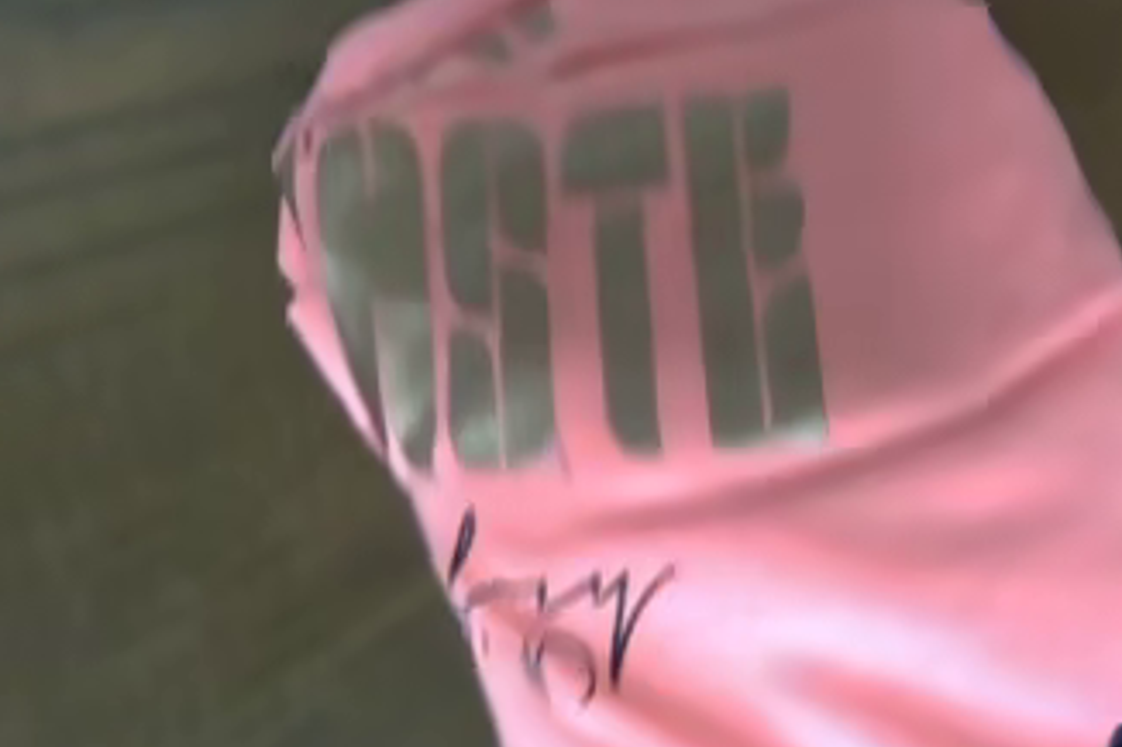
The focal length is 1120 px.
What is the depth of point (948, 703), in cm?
17.2
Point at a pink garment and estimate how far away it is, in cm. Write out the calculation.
Location: (727, 321)
Edges: (452, 587), (1117, 255)
Apparent size = √((1117 - 452)² + (587 - 255)²) = 743 px
Physical size ≈ 12.7 cm
Depth = focal length × physical size / apparent size = 1120 × 12.7 / 743 = 19.1 cm
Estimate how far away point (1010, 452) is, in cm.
17.9
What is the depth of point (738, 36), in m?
0.197
